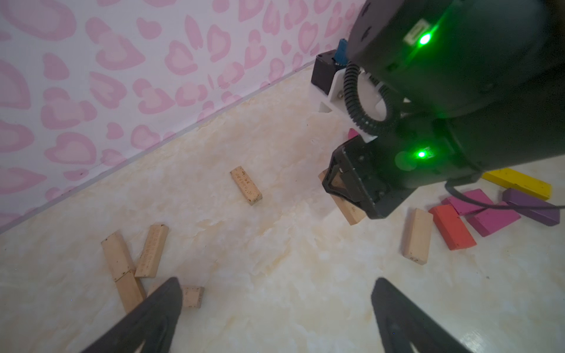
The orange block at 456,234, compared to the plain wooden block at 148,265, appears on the right side in the image.
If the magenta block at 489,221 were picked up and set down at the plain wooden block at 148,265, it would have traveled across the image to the left.
